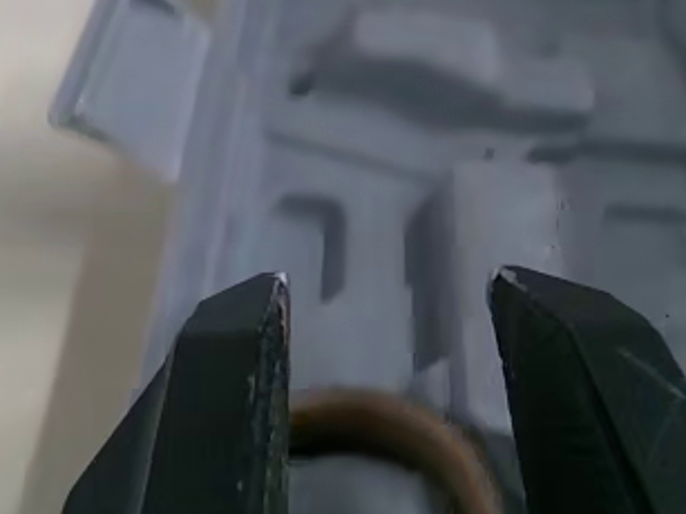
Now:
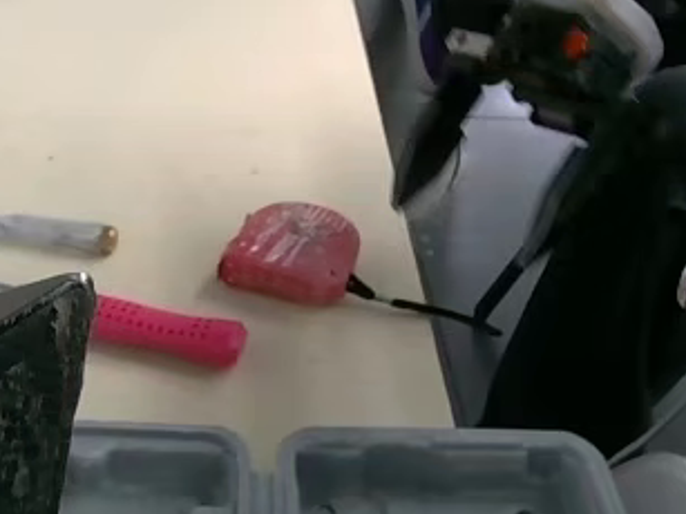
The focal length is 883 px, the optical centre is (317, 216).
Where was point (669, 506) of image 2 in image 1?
out of view
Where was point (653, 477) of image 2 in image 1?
out of view
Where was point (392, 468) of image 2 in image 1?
out of view
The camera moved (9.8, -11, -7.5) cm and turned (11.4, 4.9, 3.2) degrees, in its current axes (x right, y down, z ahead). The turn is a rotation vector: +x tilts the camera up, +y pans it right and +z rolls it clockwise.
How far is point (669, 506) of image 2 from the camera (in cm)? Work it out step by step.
Same point in image 1: out of view, so can't triangulate
Estimated depth: about 36.4 cm
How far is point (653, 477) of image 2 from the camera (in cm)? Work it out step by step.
Same point in image 1: out of view, so can't triangulate
Estimated depth: about 37.7 cm
